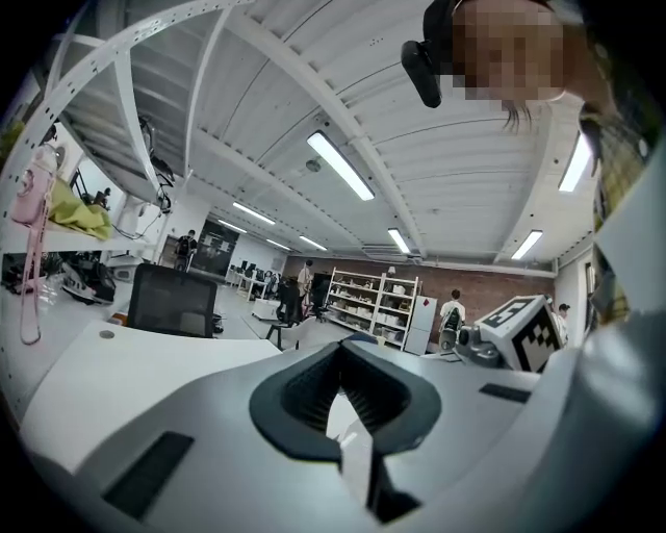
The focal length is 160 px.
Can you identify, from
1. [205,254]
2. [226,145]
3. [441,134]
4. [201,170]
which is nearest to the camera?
[441,134]

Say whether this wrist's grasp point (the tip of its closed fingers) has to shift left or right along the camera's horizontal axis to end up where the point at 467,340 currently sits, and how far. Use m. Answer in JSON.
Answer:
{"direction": "right", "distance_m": 0.129}

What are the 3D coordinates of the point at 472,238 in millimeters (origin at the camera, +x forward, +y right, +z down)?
(2775, 2977, -573)

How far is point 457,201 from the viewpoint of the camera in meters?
2.06

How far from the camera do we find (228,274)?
15.750 ft

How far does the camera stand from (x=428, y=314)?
3534mm

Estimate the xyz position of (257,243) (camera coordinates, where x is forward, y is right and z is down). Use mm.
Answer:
(5101, -2702, -767)

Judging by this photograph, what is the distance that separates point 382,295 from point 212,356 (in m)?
4.43

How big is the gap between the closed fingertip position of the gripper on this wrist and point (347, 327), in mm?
5410

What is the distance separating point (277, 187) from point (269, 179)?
0.23m

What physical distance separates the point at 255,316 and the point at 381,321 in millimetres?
3273

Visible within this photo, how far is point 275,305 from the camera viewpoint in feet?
11.52

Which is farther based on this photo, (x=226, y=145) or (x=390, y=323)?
(x=390, y=323)

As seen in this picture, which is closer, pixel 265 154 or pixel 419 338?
pixel 265 154

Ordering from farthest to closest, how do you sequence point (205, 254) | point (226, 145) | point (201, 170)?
point (205, 254), point (201, 170), point (226, 145)

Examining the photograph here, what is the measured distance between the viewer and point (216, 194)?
11.812 ft

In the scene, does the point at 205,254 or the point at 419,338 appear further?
the point at 205,254

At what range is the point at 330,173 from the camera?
235.9 centimetres

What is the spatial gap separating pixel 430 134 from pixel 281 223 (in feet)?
14.74

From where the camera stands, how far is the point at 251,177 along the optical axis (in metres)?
2.84

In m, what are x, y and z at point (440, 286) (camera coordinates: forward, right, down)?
(3.903, 2.912, 0.600)

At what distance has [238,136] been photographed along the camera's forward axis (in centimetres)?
181.4

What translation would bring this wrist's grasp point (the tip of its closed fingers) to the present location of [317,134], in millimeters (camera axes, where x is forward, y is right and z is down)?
(1220, -190, -1380)

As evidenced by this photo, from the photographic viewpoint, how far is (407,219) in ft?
8.96

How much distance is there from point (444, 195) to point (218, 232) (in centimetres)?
616.8

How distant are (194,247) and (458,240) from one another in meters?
6.48

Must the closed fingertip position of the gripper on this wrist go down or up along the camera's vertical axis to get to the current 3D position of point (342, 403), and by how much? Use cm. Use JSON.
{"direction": "down", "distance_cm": 41.0}
